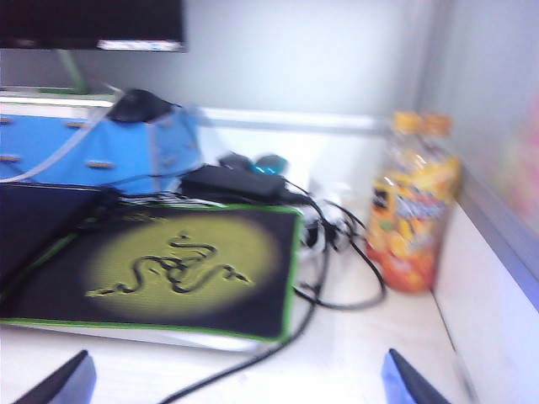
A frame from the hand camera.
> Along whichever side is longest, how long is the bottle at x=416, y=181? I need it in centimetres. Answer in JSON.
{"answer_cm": 22.1}
